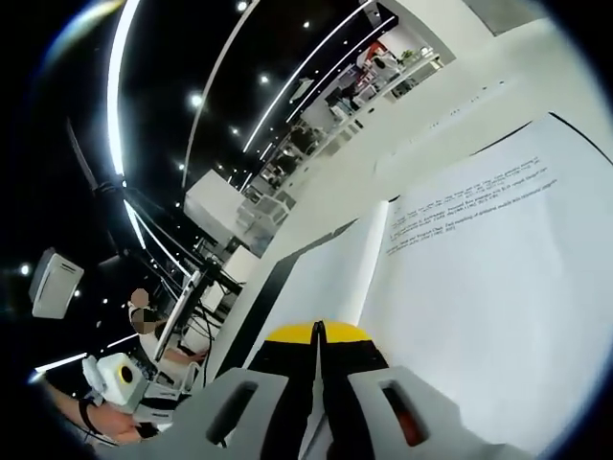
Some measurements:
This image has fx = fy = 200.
- point <311, 288> observed depth: 0.220m
- point <446, 282> camera distance: 0.086m
- point <472, 220> depth from viewpoint: 0.093m
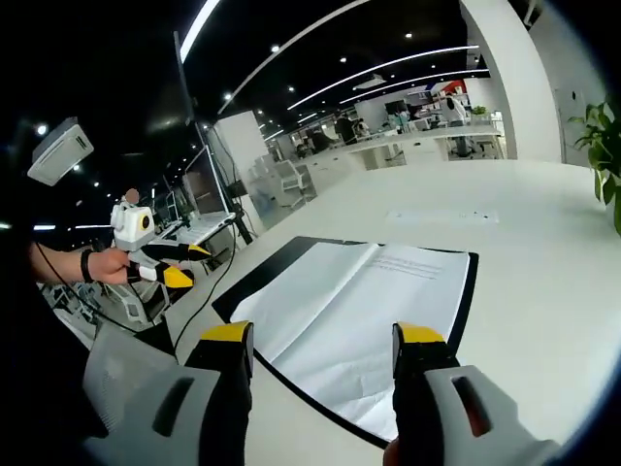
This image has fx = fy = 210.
- point <323, 106> observed depth: 4.797m
- point <372, 397> camera distance: 0.152m
- point <383, 120> depth from viewpoint: 4.700m
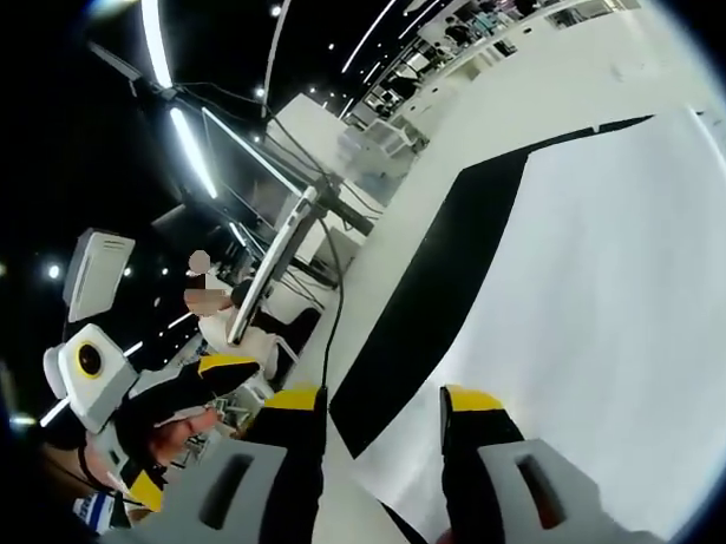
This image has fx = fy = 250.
- point <240, 138> observed depth: 0.309m
- point <568, 386> camera distance: 0.068m
- point <306, 86> depth from viewpoint: 3.763m
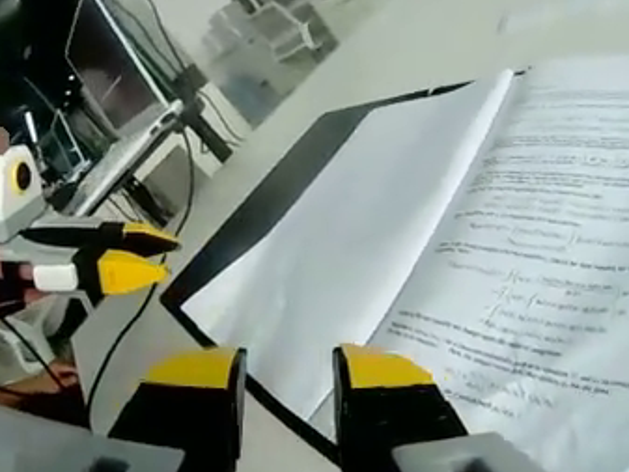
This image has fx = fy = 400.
- point <512, 155> observed depth: 0.221m
- point <114, 107> camera distance: 0.681m
- point <504, 232> depth from viewpoint: 0.190m
